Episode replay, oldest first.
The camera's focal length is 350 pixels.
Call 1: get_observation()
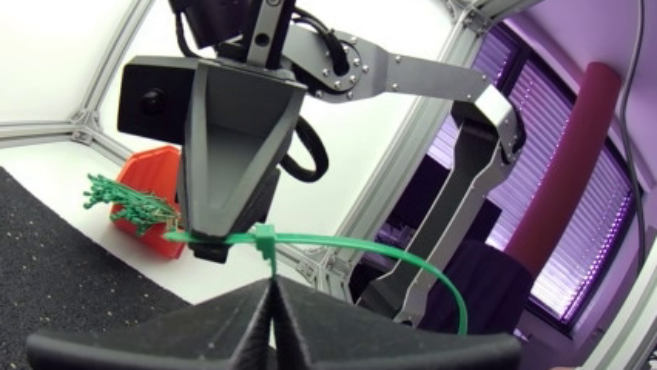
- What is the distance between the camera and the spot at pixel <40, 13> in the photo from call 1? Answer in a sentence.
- Seen from the camera, the spot at pixel <40, 13> in the photo from call 1 lies at a depth of 16.3 inches.
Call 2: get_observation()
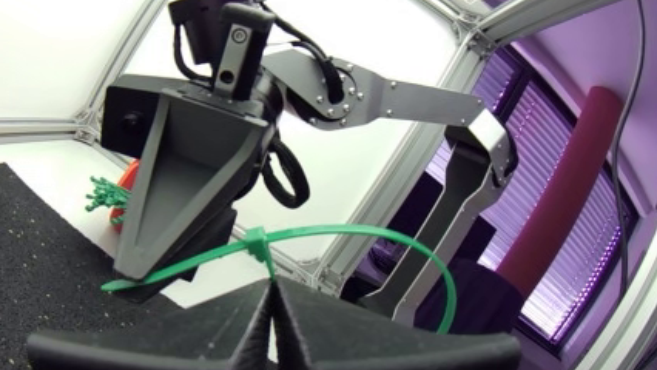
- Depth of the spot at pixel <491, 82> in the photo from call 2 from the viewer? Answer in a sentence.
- The spot at pixel <491, 82> in the photo from call 2 is at a depth of 97.3 inches.
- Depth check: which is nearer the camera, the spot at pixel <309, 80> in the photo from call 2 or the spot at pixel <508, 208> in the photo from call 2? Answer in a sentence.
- Looking at the spot at pixel <309, 80> in the photo from call 2 and the spot at pixel <508, 208> in the photo from call 2, the camera sits closer to the spot at pixel <309, 80> in the photo from call 2.
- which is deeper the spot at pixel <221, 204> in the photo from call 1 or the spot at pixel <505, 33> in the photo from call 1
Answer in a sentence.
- Comparing how far the spot at pixel <221, 204> in the photo from call 1 and the spot at pixel <505, 33> in the photo from call 1 are from the camera, the farther is the spot at pixel <505, 33> in the photo from call 1.
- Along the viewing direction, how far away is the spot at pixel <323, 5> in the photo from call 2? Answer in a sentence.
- Along the camera's viewing axis, the spot at pixel <323, 5> in the photo from call 2 is 29.9 inches out.
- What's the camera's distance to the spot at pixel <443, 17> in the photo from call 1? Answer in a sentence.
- Seen from the camera, the spot at pixel <443, 17> in the photo from call 1 lies at a depth of 30.0 inches.
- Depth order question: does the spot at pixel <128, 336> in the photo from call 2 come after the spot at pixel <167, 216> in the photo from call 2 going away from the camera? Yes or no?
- No
